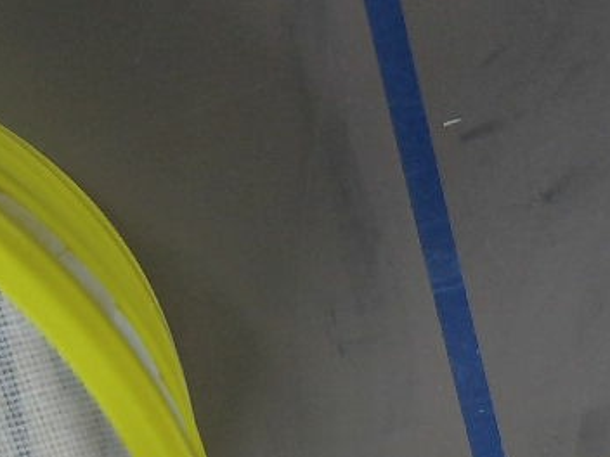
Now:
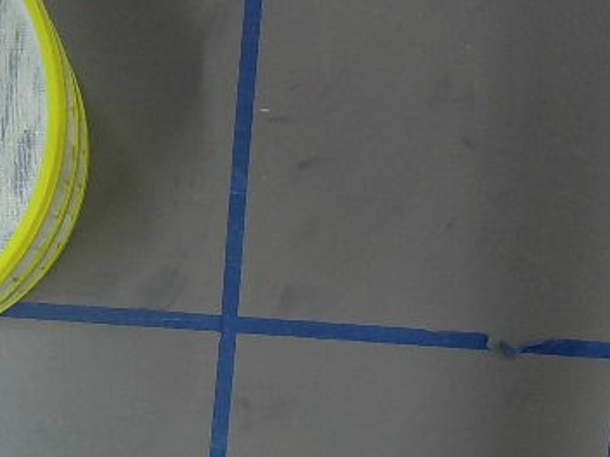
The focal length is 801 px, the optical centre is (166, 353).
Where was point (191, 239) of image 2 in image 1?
[391, 398]
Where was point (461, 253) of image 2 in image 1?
out of view
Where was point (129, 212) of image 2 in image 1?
[265, 392]
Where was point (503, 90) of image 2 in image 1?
out of view
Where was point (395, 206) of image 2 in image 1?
out of view
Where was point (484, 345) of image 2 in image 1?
out of view
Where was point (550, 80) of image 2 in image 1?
out of view
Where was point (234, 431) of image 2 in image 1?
out of view
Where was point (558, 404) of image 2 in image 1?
out of view
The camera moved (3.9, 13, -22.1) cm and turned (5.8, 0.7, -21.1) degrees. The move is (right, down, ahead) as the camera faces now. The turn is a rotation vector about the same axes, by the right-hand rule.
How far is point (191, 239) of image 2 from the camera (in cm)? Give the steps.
Match in image 1: (391, 398)
Lens distortion: small
Without the rotation = (391, 398) rotated by (-5.8, -0.7, 21.1) degrees = (338, 556)
Disparity in y = 556 − 239 = 317 px
Pixels from centre = 556 − 353 = 203 px
Depth = (focal length × move down − pixels from centre × move ahead) / disparity = (801 × 13 − 203 × (-22.1)) / 317 = (10413 − (-4486.3)) / 317 = 14899.3 / 317 = 47.0 cm
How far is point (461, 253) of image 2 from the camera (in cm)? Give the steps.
Match in image 1: out of view, so can't triangulate
Estimated depth ≈ 46.7 cm
